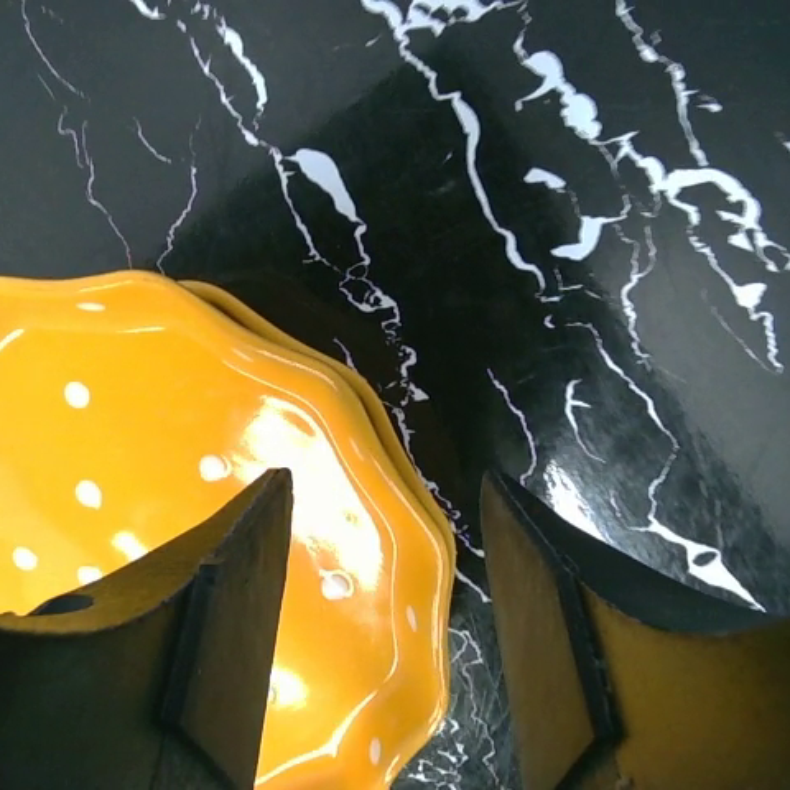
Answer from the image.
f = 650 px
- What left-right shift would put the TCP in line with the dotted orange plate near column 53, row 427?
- 97 mm to the left
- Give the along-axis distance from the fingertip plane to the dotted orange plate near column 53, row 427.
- 34 mm
